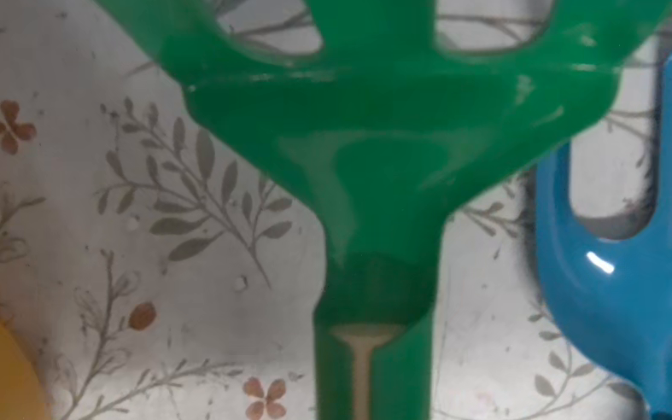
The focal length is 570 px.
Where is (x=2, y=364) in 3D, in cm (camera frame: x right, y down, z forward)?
(-7.7, 3.4, 13.3)

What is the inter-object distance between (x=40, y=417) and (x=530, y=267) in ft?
0.43

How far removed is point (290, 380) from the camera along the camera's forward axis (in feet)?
0.49

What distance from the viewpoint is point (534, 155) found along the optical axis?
9.1cm

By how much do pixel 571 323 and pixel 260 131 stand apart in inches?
3.60

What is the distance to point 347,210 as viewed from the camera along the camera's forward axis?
9.4cm

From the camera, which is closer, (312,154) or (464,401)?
(312,154)

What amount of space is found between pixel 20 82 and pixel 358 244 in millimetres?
110

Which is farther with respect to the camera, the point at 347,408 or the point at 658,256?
the point at 658,256

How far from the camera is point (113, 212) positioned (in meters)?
0.15

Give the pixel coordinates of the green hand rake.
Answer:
(381,79)

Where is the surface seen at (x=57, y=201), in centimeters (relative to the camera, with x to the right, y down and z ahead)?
(-7.2, -0.1, 15.5)

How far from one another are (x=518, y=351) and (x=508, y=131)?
3.11 inches

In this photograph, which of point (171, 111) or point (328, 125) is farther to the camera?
point (171, 111)

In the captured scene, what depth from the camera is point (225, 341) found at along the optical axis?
152 mm

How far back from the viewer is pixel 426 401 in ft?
0.27

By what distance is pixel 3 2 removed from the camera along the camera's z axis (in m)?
0.16

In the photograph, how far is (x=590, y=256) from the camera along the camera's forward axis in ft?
0.46
